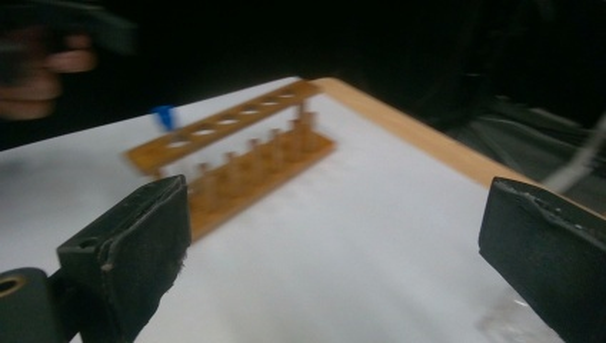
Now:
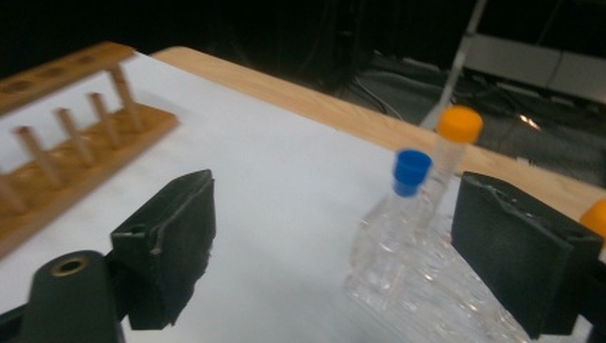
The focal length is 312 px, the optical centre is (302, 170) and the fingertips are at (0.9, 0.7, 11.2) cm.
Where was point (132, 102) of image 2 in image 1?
[309, 128]
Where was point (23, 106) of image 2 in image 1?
[252, 123]
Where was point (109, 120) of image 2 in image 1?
[296, 140]
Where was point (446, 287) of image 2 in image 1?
out of view
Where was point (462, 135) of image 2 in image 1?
out of view
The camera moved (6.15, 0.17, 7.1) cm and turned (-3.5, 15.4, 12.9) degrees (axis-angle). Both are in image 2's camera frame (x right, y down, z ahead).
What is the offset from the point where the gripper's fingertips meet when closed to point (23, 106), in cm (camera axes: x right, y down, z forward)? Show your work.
Same point in image 1: (252, 123)
Lens distortion: small
Without the rotation = (252, 123) rotated by (3.5, -15.4, -12.9) degrees = (147, 122)
Shift in x = 147 − 23 = 124 px
Pixels from centre = 147 − 302 = -155 px
Depth = (focal length × move right − pixels from centre × move ahead) / shift = (312 × 6.15 − (-155) × 7.1) / 124 = (1918.8 − (-1100.5)) / 124 = 3019.3 / 124 = 24.3 cm
Right of the camera ≈ -21.9 cm
Down from the camera ≈ -5.1 cm
Offset = (right, down, depth) − fingertips = (-21.9, -5.1, 24.3) − (0.9, 0.7, 11.2) = (-22.8, -5.8, 13.1) cm
Between the fingers? no
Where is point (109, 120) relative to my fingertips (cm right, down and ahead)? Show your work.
Same point in image 1: (296, 140)
Lens distortion: small
Without the rotation = (296, 140) rotated by (3.5, -15.4, -12.9) degrees = (201, 131)
Shift in x = 201 − 109 = 92 px
Pixels from centre = 201 − 302 = -101 px
Depth = (focal length × move right − pixels from centre × move ahead) / shift = (312 × 6.15 − (-101) × 7.1) / 92 = (1918.8 − (-717.1)) / 92 = 2635.9 / 92 = 28.7 cm
Right of the camera ≈ -17.9 cm
Down from the camera ≈ -4.7 cm
Offset = (right, down, depth) − fingertips = (-17.9, -4.7, 28.7) − (0.9, 0.7, 11.2) = (-18.8, -5.4, 17.5) cm
Between the fingers? no
